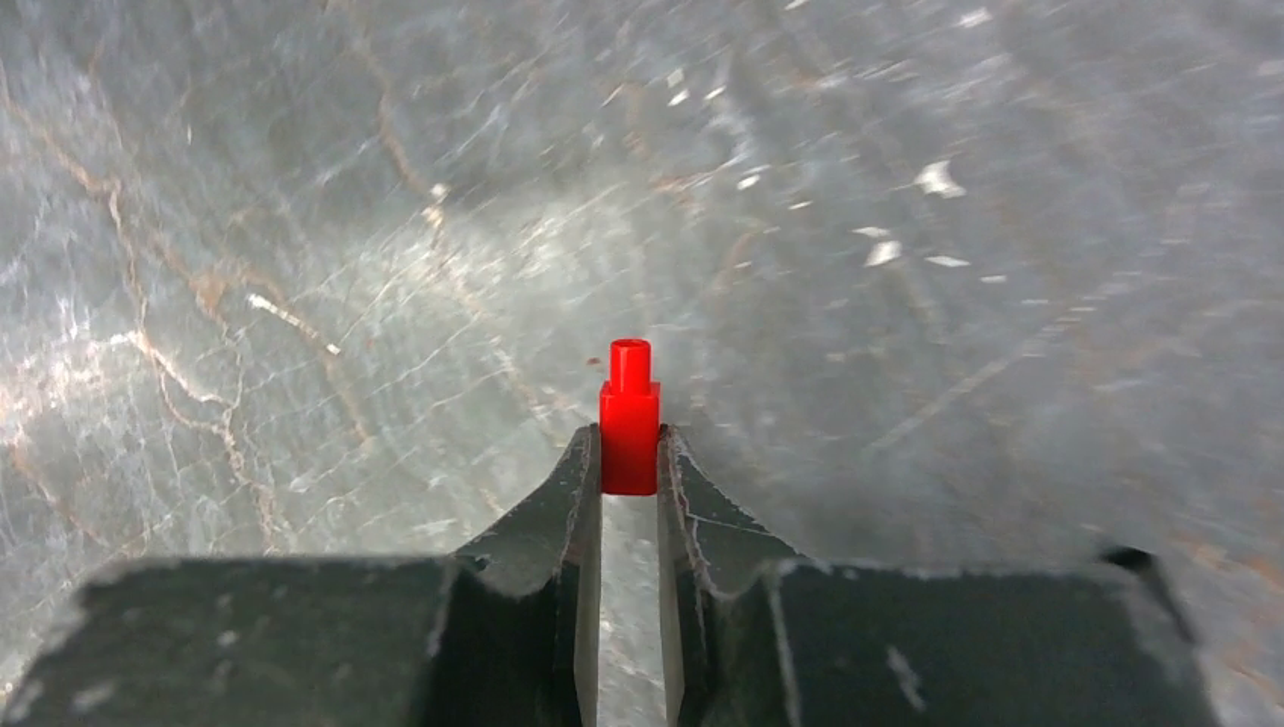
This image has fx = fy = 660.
Query: How much jaw opening does the small red pen cap at pixel [629, 417] require?
Result: Approximately 13 mm.
Query: Give me a length estimate for the small red pen cap at pixel [629, 417].
Result: 34 mm or so.
